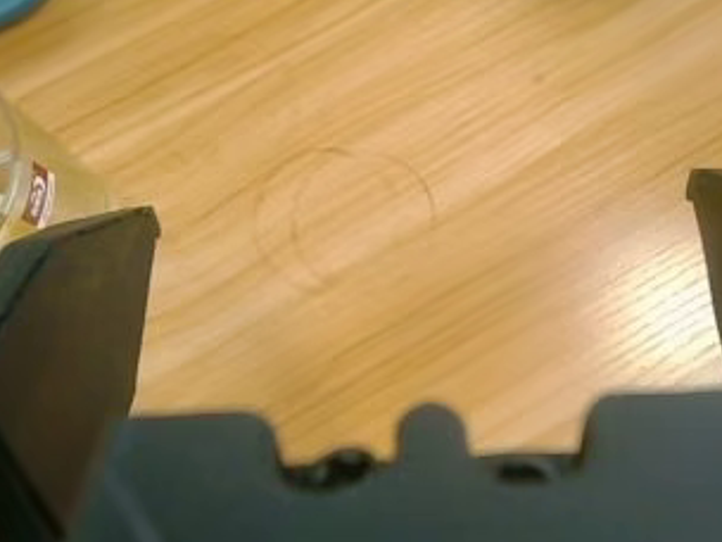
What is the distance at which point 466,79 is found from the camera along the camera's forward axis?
0.970 ft

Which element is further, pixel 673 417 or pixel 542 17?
pixel 542 17

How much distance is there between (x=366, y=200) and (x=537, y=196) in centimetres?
7.1

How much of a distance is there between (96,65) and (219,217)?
0.278 feet

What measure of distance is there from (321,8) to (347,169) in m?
0.073

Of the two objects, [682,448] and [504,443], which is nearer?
[682,448]

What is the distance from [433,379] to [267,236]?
0.291 feet

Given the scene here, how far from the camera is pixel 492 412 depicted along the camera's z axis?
275 millimetres

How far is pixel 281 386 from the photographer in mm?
282

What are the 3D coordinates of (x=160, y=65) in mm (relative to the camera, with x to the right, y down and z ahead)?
(-84, -87, 304)

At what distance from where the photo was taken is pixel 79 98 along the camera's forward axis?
304 mm

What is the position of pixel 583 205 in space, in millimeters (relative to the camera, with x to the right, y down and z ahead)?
(92, -27, 285)

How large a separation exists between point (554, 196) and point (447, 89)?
2.52 inches

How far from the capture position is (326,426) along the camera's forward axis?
0.915 feet

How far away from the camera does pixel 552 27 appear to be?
29.7cm

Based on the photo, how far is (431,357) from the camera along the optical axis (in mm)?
280

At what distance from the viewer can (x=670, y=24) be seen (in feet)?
0.964

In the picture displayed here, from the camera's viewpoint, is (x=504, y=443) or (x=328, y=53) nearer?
(x=504, y=443)

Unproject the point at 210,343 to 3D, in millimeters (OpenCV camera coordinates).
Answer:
(-59, 29, 286)

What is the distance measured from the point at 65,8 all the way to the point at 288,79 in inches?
3.95

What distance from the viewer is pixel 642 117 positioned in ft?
0.947

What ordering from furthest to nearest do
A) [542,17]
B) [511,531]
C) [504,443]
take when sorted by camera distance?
[542,17], [504,443], [511,531]

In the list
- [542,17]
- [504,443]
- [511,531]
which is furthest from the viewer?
[542,17]
